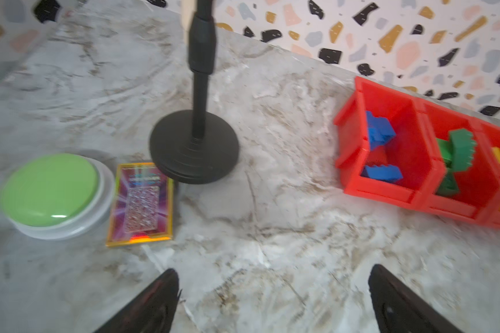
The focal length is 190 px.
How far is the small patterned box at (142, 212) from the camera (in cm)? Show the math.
Real span ≈ 8.8 cm
Opposite edges: (139, 243), (149, 162)
Apparent span = √((149 - 139)² + (243 - 162)²) = 82 px
Depth = focal length · real span / apparent span = 190 · 8.8 / 82 = 20.4 cm
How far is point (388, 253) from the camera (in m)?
0.28
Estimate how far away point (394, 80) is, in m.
0.51
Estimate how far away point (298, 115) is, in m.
0.36
